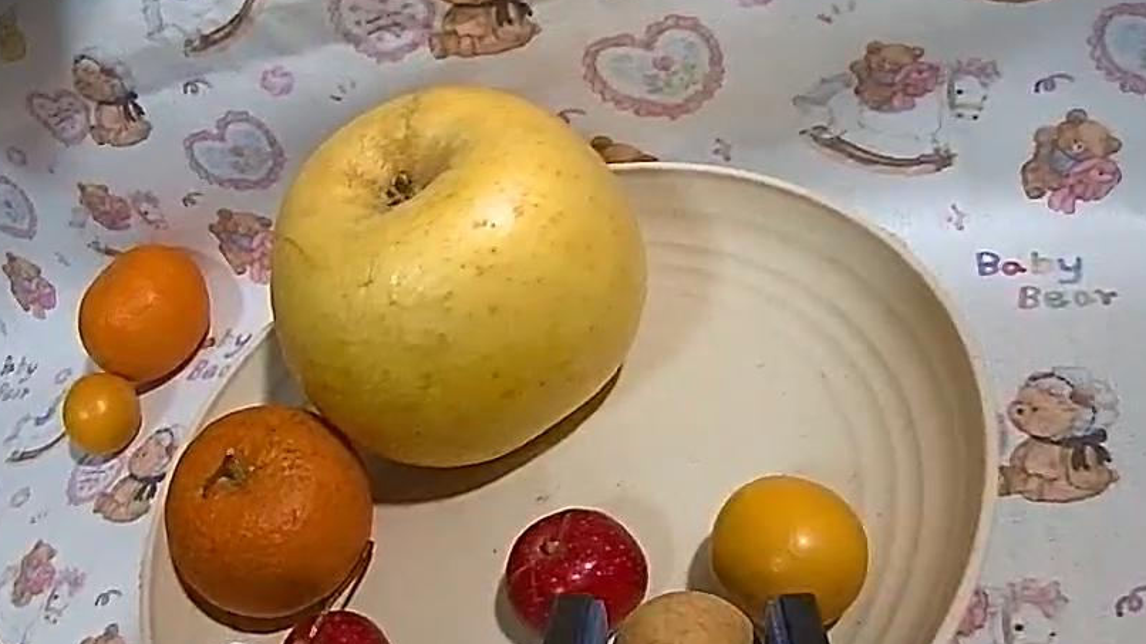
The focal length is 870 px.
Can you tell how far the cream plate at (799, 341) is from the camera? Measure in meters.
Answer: 0.214
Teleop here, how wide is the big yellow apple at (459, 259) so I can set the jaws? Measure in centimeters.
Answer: 7.9
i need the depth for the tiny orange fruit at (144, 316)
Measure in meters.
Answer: 0.248
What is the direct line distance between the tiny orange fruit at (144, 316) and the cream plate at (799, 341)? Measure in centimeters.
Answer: 21.0
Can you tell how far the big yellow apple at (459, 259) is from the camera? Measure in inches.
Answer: 6.2
